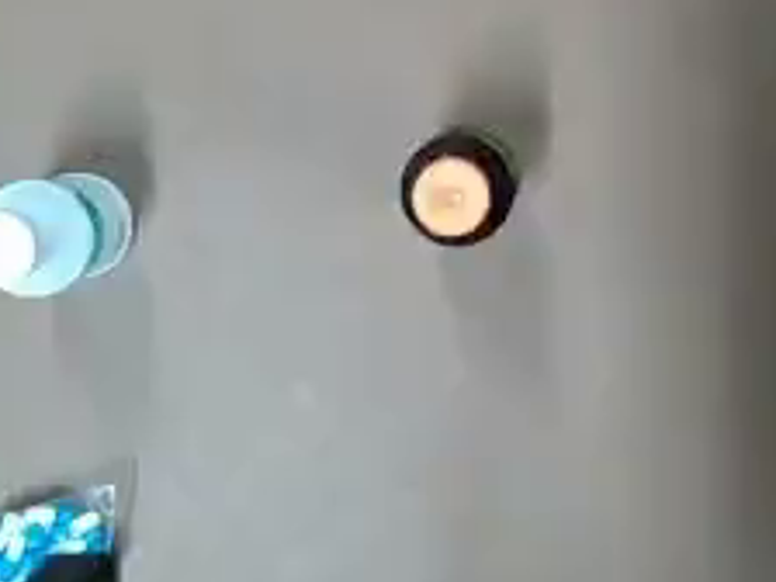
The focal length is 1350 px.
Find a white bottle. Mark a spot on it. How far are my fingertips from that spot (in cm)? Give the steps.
Where the fingertips would meet: at (520, 580), depth ≈ 15.6 cm
White bottle: at (43, 237), depth ≈ 50.7 cm
Ahead = object depth - fingertip depth = 50.7 - 15.6 = 35.1 cm
Right of the fingertips ≈ -19.9 cm
Down from the fingertips ≈ -1.5 cm
Total distance = √(ahead² + right² + down²) = √(35.1² + (-19.9)² + (-1.5)²) = 40.4 cm
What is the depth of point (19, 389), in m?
0.60
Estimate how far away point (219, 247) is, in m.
0.60
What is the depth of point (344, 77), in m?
0.60
